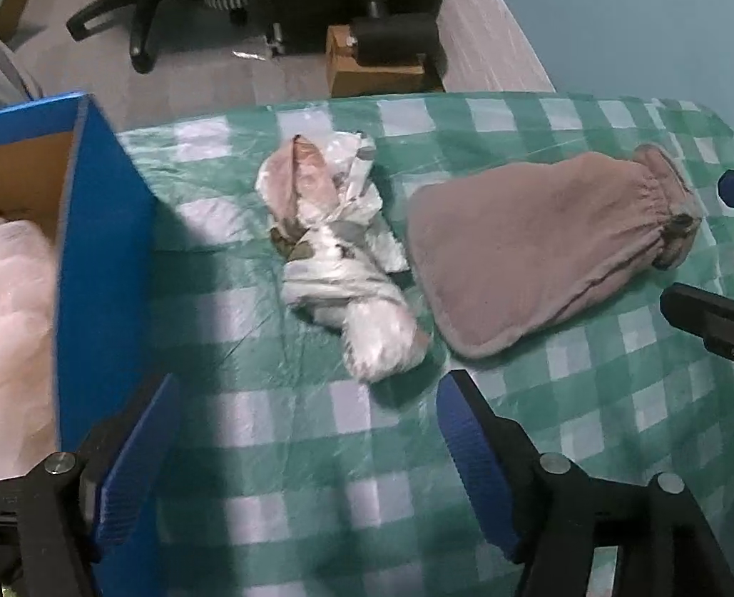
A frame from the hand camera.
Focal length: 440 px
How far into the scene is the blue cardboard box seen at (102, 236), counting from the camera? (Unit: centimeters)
Roughly 16.2 centimeters from the viewpoint.
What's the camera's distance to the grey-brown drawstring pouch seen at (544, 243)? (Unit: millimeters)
Maybe 246 millimeters.
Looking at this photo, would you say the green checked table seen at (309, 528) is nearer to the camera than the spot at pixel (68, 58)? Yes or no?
Yes.
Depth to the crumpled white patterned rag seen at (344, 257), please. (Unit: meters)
0.214 meters, roughly.
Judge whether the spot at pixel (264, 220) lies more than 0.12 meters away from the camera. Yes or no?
Yes.
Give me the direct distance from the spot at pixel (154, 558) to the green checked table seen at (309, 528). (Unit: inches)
It's about 3.5 inches.
